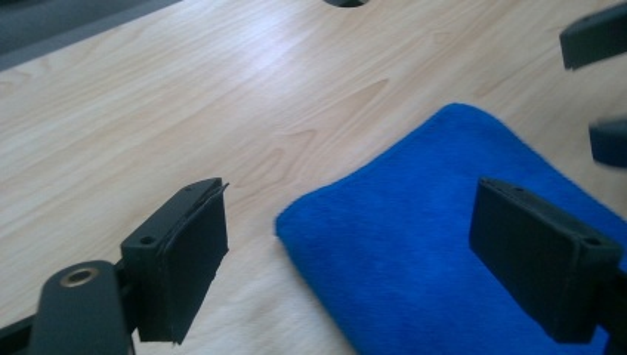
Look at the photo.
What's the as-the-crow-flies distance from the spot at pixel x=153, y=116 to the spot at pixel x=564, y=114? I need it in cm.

About 27.6 centimeters, straight-line.

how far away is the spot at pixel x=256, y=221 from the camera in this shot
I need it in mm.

It's roughly 170 millimeters from the lens.

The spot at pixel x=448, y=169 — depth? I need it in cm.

The spot at pixel x=448, y=169 sits about 18.7 centimeters away.

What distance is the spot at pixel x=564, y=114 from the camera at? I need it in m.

Approximately 0.218 meters.

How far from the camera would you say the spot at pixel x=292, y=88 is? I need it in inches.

That's 8.8 inches.

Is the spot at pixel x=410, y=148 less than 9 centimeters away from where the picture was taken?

No.

